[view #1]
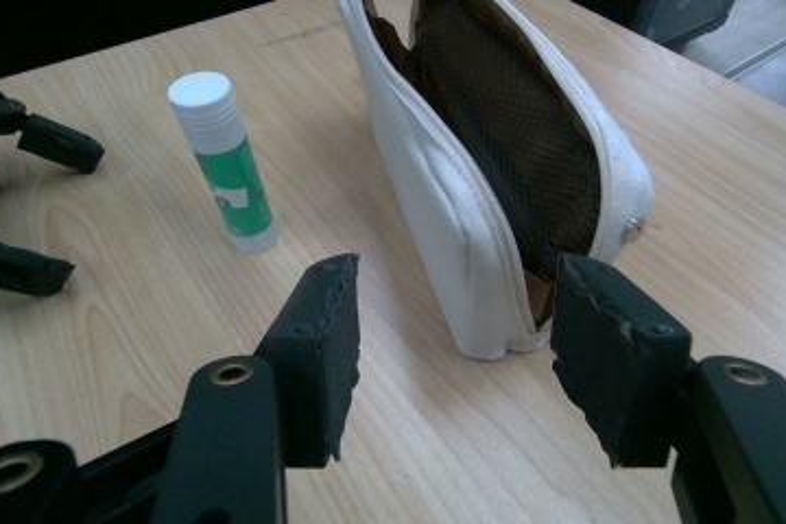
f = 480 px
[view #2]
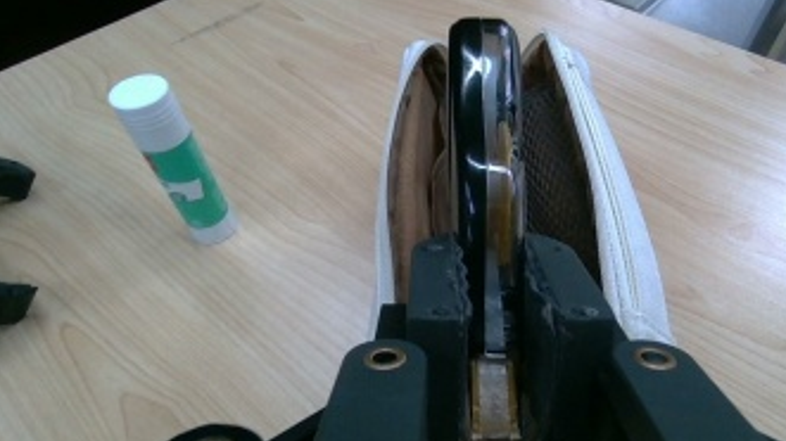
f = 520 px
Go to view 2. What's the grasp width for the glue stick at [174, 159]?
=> It measures about 0.9 inches.
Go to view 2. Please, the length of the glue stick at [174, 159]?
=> It's 3.8 inches long.
